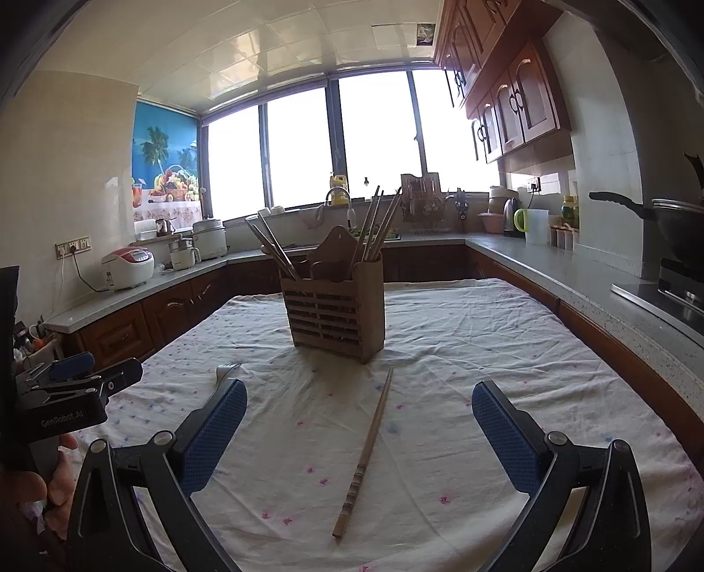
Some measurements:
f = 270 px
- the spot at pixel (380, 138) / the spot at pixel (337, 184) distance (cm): 55.1
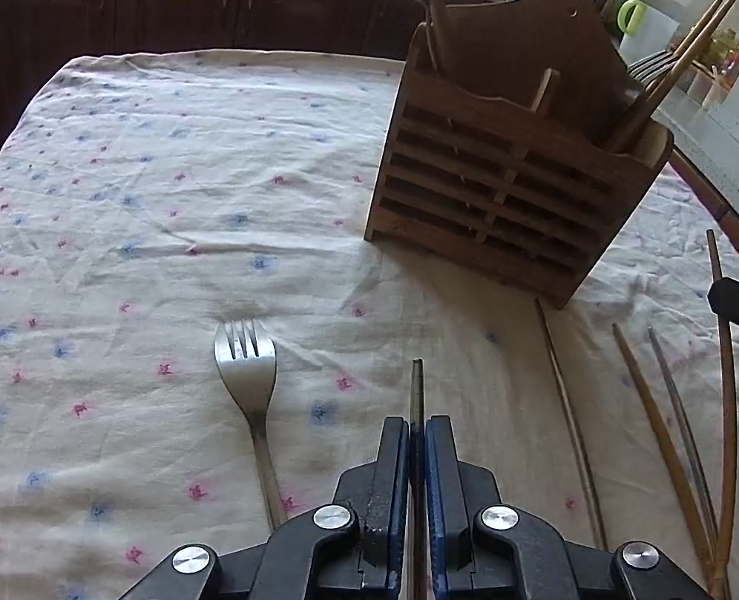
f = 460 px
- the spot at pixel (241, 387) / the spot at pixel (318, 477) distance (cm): 5.1
